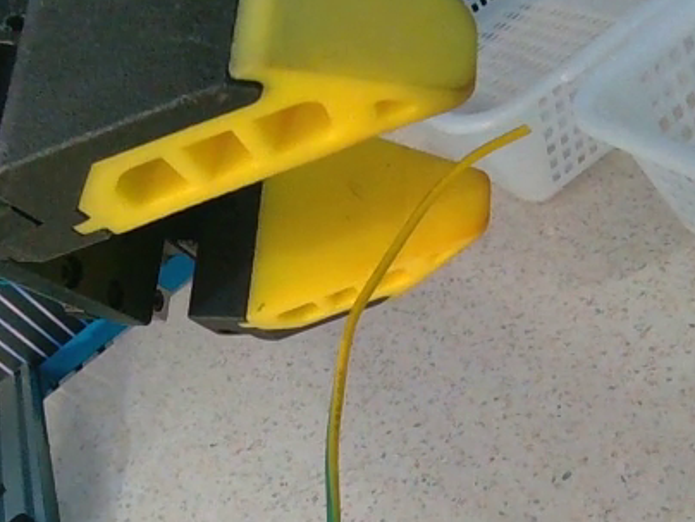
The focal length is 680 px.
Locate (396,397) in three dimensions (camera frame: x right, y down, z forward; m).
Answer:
(0.031, 0.086, 0.420)

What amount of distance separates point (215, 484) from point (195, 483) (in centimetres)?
2.0

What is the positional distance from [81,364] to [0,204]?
616 mm

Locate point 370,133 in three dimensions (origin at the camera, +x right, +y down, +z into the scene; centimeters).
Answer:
(0.3, -1.8, 10.0)

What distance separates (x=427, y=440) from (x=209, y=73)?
13.22 inches

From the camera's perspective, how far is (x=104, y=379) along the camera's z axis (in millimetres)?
594

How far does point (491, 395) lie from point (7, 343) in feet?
1.676

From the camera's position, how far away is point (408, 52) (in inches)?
3.69

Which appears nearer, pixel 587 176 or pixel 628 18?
pixel 628 18

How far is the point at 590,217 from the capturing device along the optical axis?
448mm

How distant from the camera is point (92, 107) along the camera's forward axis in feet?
0.277

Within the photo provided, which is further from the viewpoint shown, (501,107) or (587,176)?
(587,176)

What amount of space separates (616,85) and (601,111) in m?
0.027

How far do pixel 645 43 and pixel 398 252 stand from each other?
287 mm

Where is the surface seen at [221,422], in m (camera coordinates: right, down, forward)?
(-0.092, 0.118, 0.480)

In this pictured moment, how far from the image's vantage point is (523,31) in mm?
649

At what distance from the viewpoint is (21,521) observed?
0.493 meters

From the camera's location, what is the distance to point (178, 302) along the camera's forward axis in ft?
2.033

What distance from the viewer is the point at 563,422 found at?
35.4 centimetres

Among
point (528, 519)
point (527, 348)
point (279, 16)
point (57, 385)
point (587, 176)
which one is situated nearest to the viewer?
point (279, 16)

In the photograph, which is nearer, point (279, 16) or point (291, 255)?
point (279, 16)

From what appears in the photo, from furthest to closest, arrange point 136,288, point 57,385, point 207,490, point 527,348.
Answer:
point 57,385 > point 207,490 > point 527,348 > point 136,288

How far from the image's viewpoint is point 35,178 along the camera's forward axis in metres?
0.086
